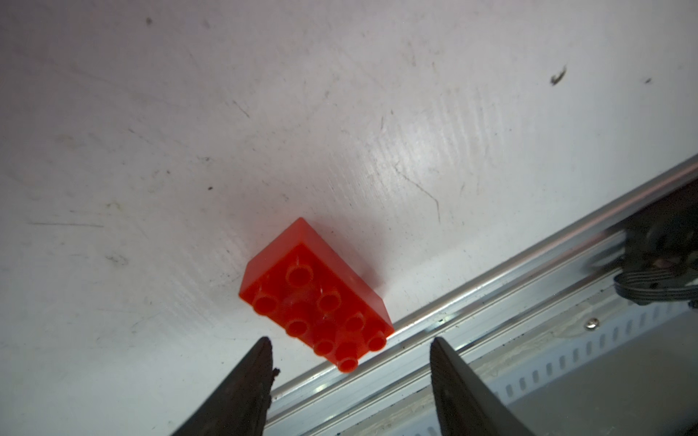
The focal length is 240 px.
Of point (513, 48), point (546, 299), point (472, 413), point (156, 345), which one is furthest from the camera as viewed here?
point (546, 299)

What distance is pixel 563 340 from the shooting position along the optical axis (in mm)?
170

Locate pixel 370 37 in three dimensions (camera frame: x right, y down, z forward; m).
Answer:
(0.006, -0.055, 0.081)

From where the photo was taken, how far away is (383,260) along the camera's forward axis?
0.390 feet

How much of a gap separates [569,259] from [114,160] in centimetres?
22.1

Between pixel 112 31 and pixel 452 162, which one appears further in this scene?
pixel 452 162

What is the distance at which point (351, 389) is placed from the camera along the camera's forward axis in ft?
0.498

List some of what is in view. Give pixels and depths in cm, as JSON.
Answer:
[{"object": "tabletop", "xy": [189, 113], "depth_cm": 8.0}]

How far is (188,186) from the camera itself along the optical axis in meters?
0.089

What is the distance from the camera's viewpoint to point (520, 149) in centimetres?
10.9

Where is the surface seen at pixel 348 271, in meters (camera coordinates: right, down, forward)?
(-0.001, 0.024, 0.111)

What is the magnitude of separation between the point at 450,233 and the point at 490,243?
0.026 m

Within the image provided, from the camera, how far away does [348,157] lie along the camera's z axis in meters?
0.096

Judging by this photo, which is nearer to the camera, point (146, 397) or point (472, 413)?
point (472, 413)

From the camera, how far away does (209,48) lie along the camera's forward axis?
0.245 feet

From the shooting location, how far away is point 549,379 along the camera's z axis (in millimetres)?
186

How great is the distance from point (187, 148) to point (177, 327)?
0.258 ft

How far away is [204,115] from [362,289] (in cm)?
8.8
